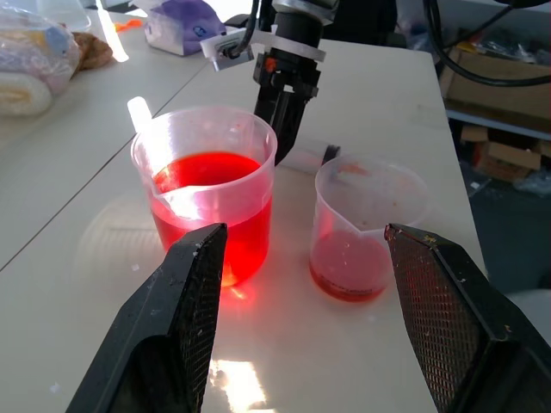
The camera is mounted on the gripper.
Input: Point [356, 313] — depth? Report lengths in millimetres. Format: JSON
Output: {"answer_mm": 253}
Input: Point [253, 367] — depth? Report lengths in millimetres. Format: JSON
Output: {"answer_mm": 221}
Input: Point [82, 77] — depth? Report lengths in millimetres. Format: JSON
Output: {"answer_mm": 512}
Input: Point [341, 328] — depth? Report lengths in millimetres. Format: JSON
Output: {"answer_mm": 244}
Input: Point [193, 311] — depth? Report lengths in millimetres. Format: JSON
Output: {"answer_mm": 68}
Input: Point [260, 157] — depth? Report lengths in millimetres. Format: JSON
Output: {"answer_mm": 255}
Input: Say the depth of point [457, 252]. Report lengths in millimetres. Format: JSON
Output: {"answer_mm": 76}
